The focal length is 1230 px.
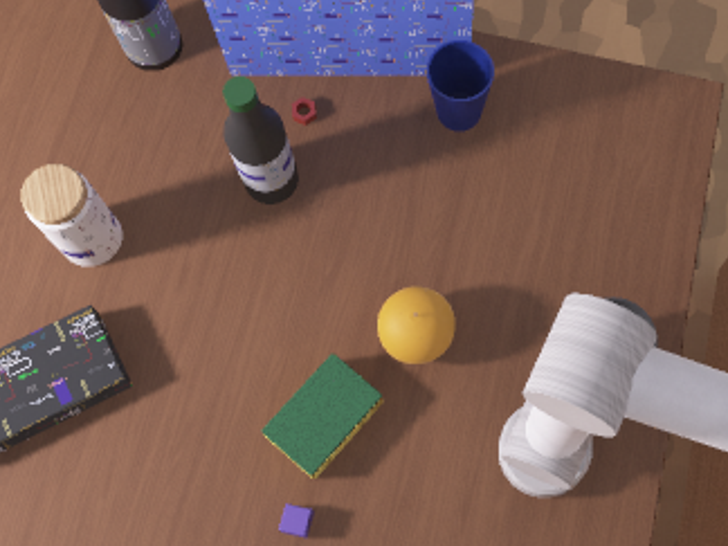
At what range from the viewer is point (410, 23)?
51.04 inches

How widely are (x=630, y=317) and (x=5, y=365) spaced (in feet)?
2.334

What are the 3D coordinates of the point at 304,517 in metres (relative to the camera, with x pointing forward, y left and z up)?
(1.259, 0.056, -0.241)

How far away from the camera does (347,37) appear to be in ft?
4.368

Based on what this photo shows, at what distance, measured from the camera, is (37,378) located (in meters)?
1.306

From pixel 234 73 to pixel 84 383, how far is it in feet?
1.258

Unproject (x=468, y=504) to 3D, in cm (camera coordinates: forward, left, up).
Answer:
(127.7, -10.9, -23.6)

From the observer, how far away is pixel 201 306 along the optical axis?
53.36 inches

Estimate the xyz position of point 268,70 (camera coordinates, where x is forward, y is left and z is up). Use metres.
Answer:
(1.418, 0.107, 0.231)

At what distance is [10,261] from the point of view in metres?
1.383

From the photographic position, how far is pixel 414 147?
139.3 cm

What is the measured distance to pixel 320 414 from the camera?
1.278 m

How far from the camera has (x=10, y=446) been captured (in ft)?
4.327

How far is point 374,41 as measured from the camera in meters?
1.339
